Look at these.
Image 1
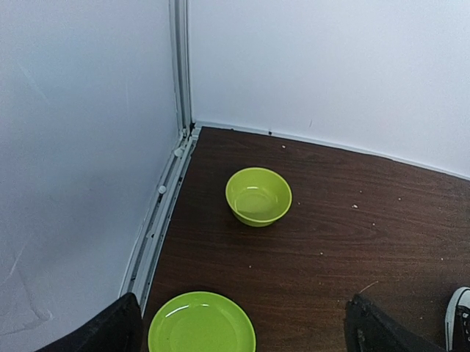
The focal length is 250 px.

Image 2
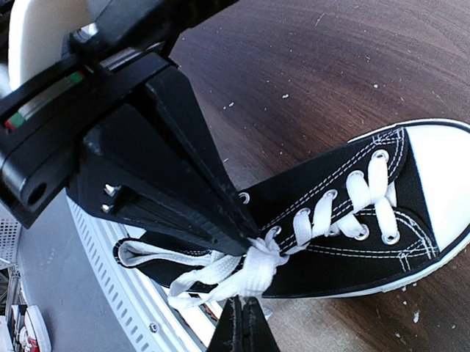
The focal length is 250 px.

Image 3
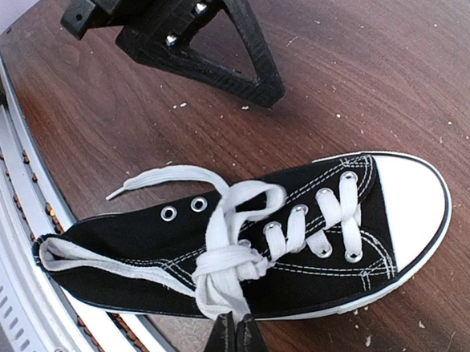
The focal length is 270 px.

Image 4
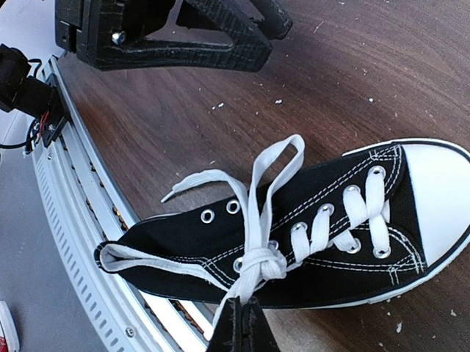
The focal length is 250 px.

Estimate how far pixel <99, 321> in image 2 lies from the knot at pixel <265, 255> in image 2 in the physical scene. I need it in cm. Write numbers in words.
twenty-seven centimetres
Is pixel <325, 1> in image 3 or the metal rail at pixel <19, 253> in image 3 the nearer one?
the metal rail at pixel <19, 253> in image 3
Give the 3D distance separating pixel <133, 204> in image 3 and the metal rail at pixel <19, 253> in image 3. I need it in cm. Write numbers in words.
twelve centimetres
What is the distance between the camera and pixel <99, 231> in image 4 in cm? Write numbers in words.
twenty-three centimetres
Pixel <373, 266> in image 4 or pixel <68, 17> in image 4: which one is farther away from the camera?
pixel <373, 266> in image 4
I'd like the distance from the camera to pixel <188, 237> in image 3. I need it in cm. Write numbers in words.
fourteen centimetres
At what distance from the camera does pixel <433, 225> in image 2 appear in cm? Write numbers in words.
ten centimetres
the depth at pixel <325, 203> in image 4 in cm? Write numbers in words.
twelve centimetres
